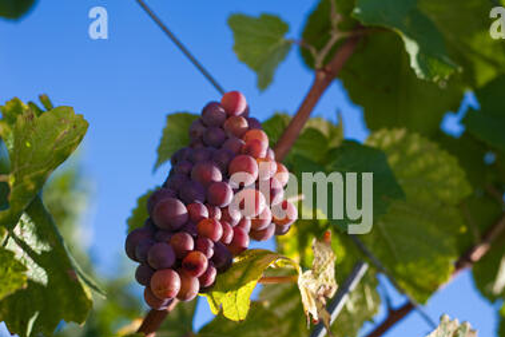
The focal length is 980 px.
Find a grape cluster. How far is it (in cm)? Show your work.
Location: (211, 203)
Endpoints: (152, 308), (257, 121)
Span in pixels = √((257 − 152)² + (308 − 121)²) = 214 px
Physical span ≈ 8.5 cm
Depth = focal length × physical span ÷ span in pixels = 980 × 8.5 ÷ 214 = 38.9 cm
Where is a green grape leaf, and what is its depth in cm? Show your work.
Location: (420, 213)
Endpoints: (418, 135), (421, 301)
Span in pixels = √((421 − 418)² + (301 − 135)²) = 166 px
Physical span ≈ 9.0 cm
Depth = focal length × physical span ÷ span in pixels = 980 × 9.0 ÷ 166 = 53.1 cm
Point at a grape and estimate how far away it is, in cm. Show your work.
Location: (170, 214)
Endpoints: (152, 214), (187, 214)
Span in pixels = 187 − 152 = 35 px
Physical span ≈ 1.3 cm
Depth = focal length × physical span ÷ span in pixels = 980 × 1.3 ÷ 35 = 36.4 cm
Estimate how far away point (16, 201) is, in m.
0.374
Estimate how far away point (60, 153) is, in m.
0.386
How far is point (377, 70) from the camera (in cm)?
59.8
